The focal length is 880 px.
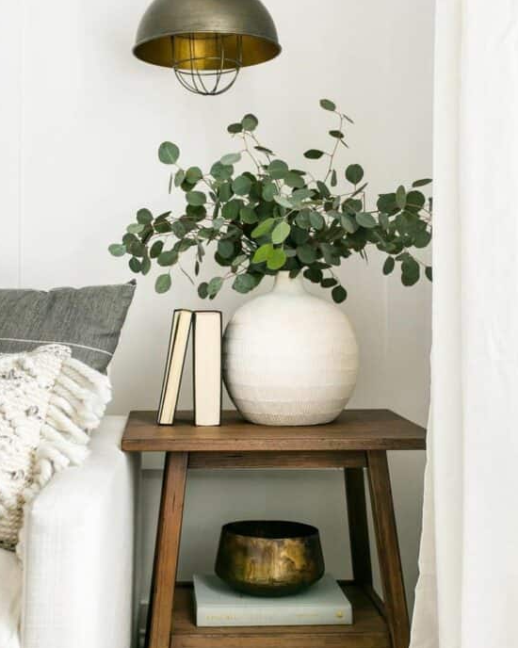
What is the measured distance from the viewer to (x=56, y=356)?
4.84 ft

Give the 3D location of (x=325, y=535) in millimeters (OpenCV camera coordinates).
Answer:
(161, 512, 2131)

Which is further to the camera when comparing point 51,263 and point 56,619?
point 51,263

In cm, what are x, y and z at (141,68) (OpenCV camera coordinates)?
(-28, -61, 214)

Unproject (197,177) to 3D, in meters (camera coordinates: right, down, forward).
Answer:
(-0.12, -0.27, 1.65)

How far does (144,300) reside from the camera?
7.00 feet

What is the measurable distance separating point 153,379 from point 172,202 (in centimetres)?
43

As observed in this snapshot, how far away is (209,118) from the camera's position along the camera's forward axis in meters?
2.14

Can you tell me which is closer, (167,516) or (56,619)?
(56,619)

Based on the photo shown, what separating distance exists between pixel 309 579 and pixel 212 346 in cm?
49

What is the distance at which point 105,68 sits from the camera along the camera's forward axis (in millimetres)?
2132

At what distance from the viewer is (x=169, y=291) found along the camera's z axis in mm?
2140

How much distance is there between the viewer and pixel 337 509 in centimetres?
213

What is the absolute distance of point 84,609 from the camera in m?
1.09

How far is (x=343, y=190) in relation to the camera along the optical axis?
2.14 meters

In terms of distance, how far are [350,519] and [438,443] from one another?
2.39ft

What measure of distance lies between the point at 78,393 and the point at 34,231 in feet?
2.64

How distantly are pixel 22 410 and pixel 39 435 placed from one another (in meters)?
0.05

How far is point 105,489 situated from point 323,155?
3.60 ft

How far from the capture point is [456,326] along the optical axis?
4.13ft

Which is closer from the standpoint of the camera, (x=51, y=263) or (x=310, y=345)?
(x=310, y=345)

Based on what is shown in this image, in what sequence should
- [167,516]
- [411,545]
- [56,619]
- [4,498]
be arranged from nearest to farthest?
1. [56,619]
2. [4,498]
3. [167,516]
4. [411,545]

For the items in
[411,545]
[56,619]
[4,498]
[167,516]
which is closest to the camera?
[56,619]
